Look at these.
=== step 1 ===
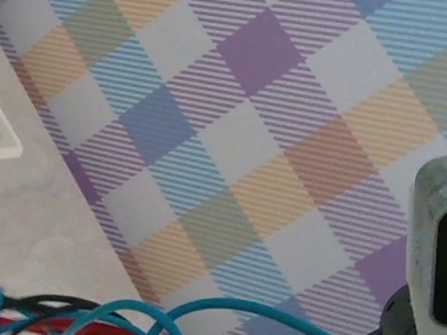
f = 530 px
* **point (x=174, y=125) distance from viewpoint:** 76 centimetres.
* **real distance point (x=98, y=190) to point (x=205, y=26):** 28 centimetres.
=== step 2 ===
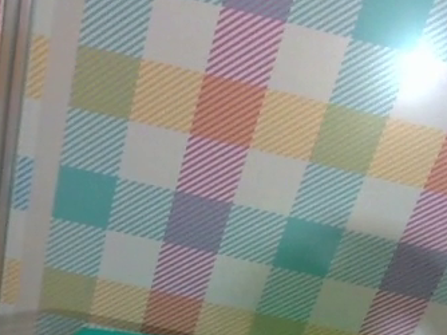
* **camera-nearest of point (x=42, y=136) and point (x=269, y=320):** Point (x=42, y=136).
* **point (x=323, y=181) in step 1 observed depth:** 72 centimetres.
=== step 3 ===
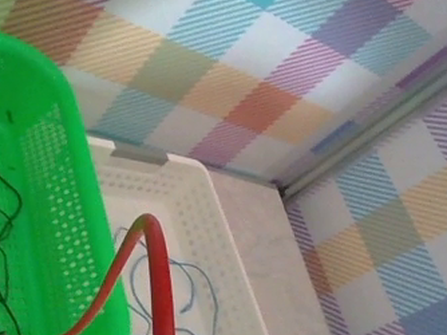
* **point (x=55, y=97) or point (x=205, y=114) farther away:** Point (x=205, y=114).
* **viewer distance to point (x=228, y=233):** 64 centimetres.
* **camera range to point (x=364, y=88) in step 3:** 84 centimetres.
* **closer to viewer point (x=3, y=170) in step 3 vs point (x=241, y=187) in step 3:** Point (x=3, y=170) in step 3.
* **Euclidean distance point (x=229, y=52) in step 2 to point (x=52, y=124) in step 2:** 27 centimetres.
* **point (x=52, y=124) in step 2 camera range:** 74 centimetres.
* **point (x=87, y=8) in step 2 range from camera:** 69 centimetres.
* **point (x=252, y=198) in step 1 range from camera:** 74 centimetres.
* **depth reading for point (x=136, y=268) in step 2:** 82 centimetres.
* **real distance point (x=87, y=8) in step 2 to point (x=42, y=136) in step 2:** 19 centimetres.
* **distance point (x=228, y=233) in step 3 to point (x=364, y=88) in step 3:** 35 centimetres.
